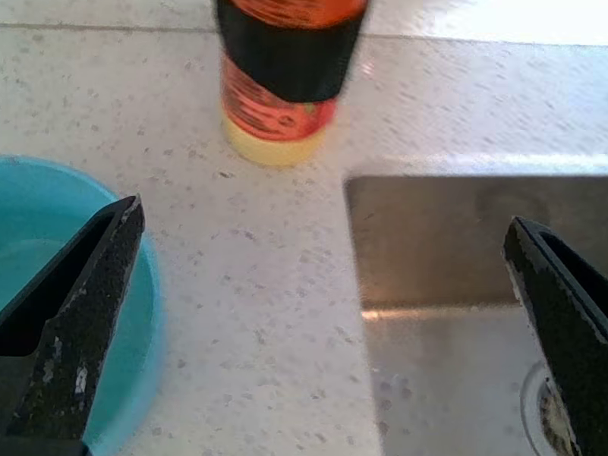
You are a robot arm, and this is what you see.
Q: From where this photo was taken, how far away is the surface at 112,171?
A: 0.236 m
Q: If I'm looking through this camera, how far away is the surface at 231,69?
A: 0.201 m
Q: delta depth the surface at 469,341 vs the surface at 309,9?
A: 0.261 m
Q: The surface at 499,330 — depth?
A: 0.430 m
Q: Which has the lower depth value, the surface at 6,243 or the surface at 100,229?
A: the surface at 100,229
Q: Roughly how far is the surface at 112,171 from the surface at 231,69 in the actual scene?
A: 0.082 m
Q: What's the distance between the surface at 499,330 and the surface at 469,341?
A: 0.028 m
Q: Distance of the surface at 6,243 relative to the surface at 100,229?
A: 0.124 m
